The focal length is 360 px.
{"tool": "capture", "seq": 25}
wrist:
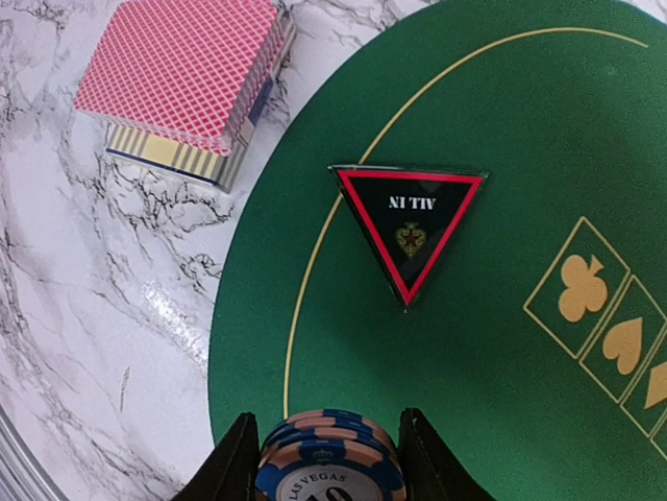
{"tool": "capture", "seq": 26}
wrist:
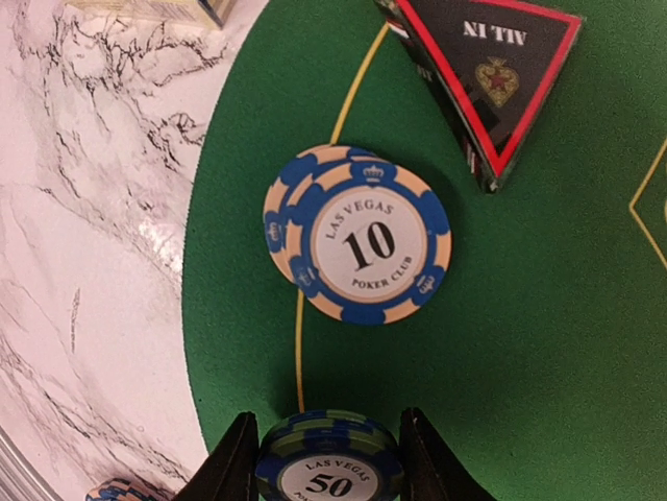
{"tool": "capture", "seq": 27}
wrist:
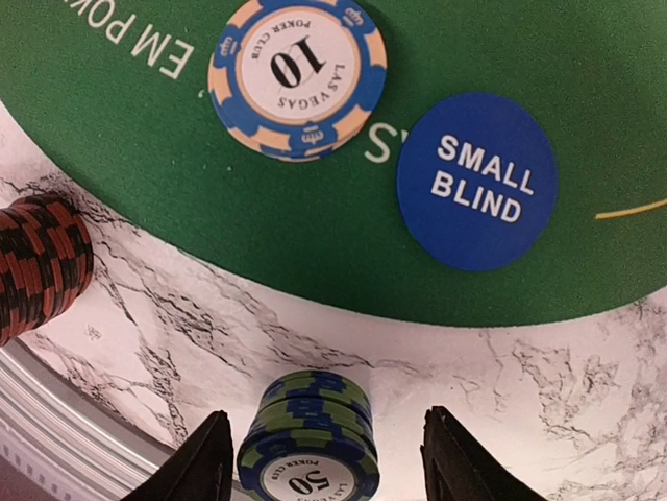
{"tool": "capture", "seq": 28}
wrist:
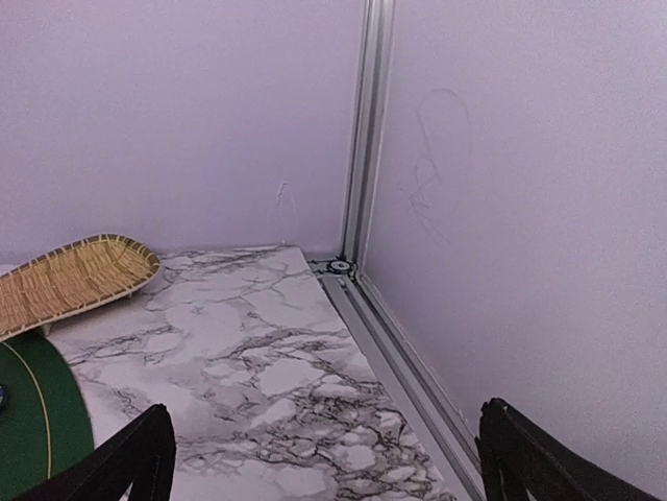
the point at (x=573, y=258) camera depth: 19.7 cm.
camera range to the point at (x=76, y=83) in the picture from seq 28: 34.7 cm.
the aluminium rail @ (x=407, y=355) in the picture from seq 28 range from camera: 36.4 cm.
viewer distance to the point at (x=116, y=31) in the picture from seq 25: 13.4 cm.
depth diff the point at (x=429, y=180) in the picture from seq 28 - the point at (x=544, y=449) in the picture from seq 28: 29.6 cm.
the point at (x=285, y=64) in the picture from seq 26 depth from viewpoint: 9.5 cm.
